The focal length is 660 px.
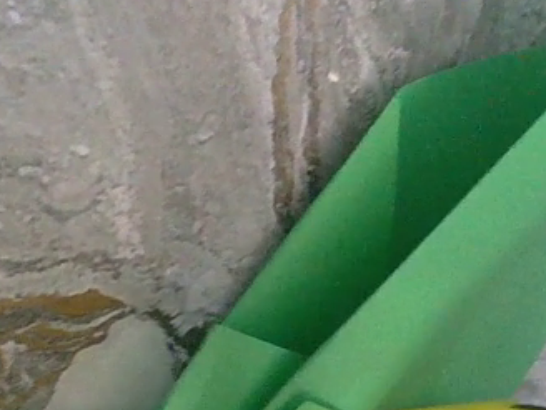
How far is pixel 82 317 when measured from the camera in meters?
0.08

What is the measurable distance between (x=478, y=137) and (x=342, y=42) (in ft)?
0.11

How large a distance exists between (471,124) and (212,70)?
51 mm

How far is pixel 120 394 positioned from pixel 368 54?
6.2 centimetres

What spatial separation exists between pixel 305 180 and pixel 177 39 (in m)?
0.03

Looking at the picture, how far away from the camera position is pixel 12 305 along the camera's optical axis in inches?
3.07

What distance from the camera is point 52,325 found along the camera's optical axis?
82 millimetres

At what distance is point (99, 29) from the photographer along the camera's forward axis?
0.246 feet

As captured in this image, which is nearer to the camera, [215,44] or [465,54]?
[215,44]

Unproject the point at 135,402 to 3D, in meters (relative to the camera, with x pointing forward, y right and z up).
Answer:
(0.094, -0.020, -0.029)

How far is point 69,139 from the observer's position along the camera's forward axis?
77mm

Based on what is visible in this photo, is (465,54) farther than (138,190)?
Yes

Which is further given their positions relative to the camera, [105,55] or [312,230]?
[312,230]

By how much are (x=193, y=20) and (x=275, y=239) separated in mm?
35

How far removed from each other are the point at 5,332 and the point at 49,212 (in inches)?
0.63

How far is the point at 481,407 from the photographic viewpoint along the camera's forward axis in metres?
0.13

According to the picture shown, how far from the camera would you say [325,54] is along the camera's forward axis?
0.315 feet

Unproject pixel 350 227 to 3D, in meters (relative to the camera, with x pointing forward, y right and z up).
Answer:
(0.108, 0.013, -0.004)

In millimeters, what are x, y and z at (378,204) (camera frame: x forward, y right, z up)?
(110, 18, 0)

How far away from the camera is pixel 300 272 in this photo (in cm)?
10.4

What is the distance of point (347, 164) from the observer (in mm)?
103
